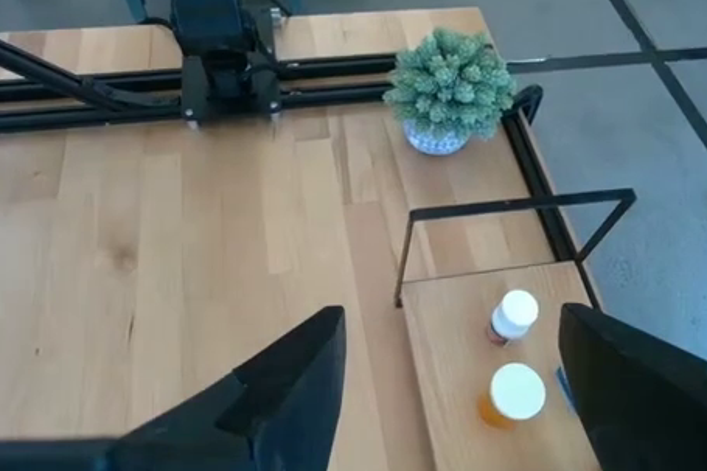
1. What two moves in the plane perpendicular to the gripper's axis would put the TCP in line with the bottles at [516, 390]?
Move the gripper 8.4cm to the right and 20.6cm down.
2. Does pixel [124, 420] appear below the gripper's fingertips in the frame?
Yes.
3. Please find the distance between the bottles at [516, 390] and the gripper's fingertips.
Estimated at 33.6cm.
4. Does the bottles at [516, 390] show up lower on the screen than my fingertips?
Yes.
